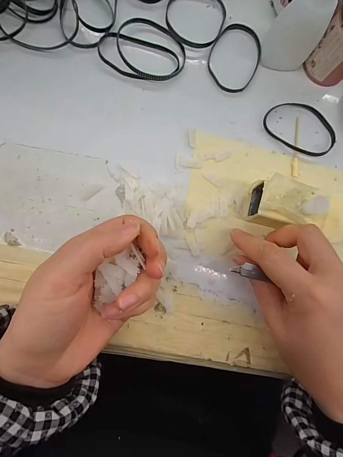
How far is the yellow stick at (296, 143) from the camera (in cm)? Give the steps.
Edges: (297, 117), (294, 178)
True span ~ 5.8 cm
Apparent span = sqrt((297 - 294)**2 + (178 - 117)**2) = 61 px
Focal length ~ 280 px
Distance from the camera = focal length * true span / apparent span = 280 * 5.8 / 61 = 26.6 cm
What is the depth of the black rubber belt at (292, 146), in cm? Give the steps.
Edges: (270, 108), (332, 147)
True span ~ 7.0 cm
Apparent span = sqrt((332 - 270)**2 + (147 - 108)**2) = 73 px
Distance from the camera = focal length * true span / apparent span = 280 * 7.0 / 73 = 26.8 cm
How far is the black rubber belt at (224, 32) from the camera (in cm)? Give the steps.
Edges: (233, 23), (233, 93)
True span ~ 6.6 cm
Apparent span = 93 - 23 = 70 px
Distance from the camera = focal length * true span / apparent span = 280 * 6.6 / 70 = 26.4 cm
